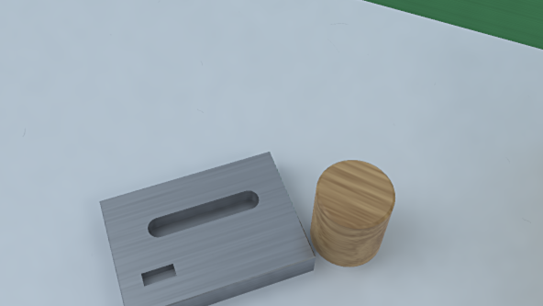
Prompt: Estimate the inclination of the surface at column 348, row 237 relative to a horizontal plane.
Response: 90°.

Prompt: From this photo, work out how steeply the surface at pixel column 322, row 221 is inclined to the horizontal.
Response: 90°.

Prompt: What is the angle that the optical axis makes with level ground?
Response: 56°.

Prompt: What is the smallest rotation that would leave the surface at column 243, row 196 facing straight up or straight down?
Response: 87°.

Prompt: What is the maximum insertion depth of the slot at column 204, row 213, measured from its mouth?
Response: 1 cm.

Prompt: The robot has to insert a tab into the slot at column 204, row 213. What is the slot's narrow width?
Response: 1 cm.

